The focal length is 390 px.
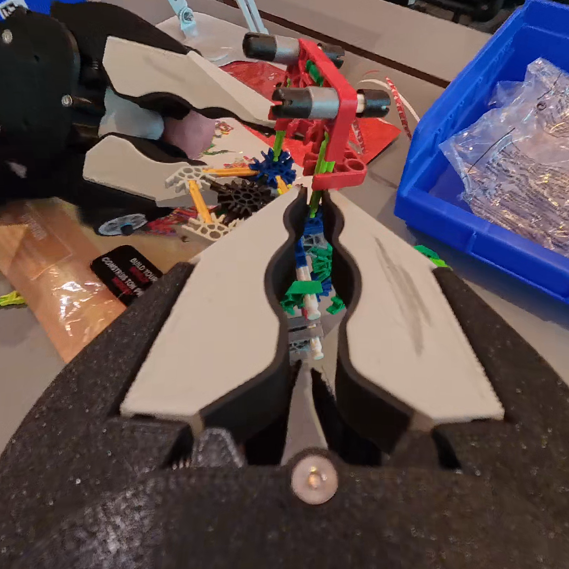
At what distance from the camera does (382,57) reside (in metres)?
0.477

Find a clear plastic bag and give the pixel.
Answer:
(565, 151)

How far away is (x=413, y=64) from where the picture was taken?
18.28 inches

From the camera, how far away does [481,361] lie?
0.072 m

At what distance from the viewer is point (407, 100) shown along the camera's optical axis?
0.426m

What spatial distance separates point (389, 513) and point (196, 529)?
0.024 meters

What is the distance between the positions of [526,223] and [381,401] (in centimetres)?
28.5

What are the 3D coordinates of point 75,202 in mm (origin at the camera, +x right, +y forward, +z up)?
(-102, 199, 43)

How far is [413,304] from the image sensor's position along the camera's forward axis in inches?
3.30

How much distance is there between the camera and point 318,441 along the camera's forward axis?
0.826ft

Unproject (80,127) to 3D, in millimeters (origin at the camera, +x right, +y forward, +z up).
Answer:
(-98, 191, 79)

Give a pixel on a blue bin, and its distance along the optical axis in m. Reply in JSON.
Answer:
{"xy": [508, 265], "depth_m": 0.269}

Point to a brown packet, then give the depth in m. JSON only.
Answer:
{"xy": [51, 275], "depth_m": 0.304}

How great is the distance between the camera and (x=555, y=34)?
35.0cm

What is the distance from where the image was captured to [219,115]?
17.2 centimetres

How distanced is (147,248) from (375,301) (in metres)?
0.268

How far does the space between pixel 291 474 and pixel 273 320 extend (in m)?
0.032
